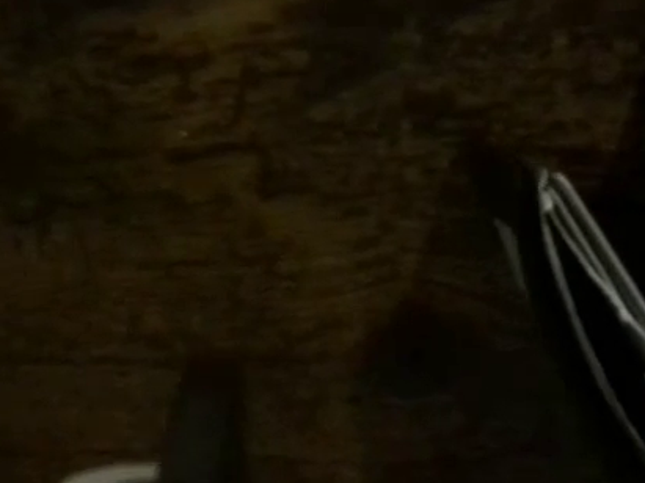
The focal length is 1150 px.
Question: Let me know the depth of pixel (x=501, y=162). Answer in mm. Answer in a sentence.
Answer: From where the picture was taken, pixel (x=501, y=162) is about 294 millimeters away.

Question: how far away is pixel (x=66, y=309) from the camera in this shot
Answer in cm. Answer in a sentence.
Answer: Pixel (x=66, y=309) has a depth from the camera of 32.4 centimeters.

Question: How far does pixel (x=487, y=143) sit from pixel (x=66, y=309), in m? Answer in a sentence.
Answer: The 3D distance between pixel (x=66, y=309) and pixel (x=487, y=143) comes to 0.125 meters.

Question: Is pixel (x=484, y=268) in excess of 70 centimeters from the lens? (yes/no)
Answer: No.

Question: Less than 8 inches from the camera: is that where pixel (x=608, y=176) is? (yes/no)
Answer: No.

